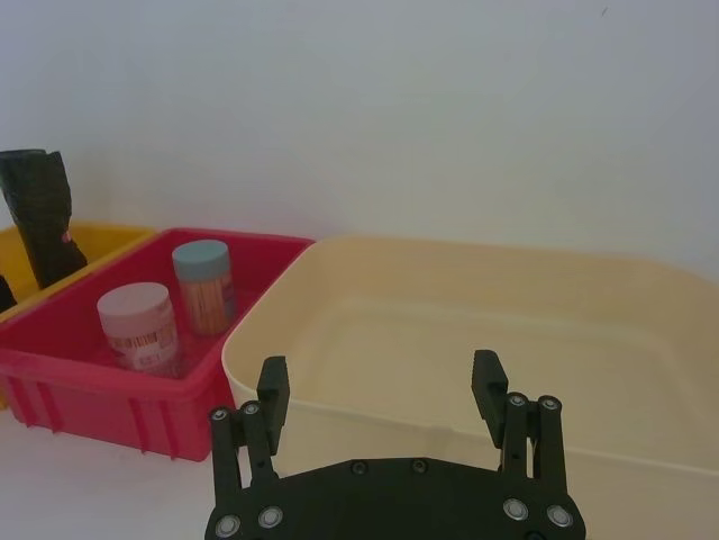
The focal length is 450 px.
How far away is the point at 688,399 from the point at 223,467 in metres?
0.382

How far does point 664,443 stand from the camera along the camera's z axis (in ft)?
1.035

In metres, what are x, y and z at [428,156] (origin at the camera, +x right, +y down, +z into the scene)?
(0.066, -0.108, 0.426)

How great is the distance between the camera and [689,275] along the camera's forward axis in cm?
38.6

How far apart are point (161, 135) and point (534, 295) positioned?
1.398 feet

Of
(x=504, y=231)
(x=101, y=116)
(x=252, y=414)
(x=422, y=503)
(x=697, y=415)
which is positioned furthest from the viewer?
(x=101, y=116)

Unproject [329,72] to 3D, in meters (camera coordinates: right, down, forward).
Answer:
(-0.028, -0.184, 0.413)

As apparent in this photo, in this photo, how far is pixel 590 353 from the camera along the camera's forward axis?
40.9cm

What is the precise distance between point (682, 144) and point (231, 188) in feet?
1.414

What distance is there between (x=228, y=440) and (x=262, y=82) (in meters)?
0.379

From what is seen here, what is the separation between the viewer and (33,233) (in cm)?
43.3

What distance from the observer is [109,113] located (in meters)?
0.477

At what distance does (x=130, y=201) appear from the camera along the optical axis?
1.701 ft

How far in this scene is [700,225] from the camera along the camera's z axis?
1.315ft

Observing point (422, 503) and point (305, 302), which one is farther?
point (305, 302)

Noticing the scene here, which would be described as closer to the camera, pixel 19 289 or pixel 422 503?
pixel 422 503

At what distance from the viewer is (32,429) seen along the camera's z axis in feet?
1.070

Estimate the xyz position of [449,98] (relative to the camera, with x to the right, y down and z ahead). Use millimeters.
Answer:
(82, -155, 401)

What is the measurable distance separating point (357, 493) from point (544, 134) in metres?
0.378

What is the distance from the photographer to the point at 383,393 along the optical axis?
0.363 meters

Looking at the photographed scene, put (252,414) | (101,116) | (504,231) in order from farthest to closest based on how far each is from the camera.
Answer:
1. (101,116)
2. (504,231)
3. (252,414)

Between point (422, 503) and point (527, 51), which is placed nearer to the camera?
point (422, 503)

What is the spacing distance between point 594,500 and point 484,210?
282mm
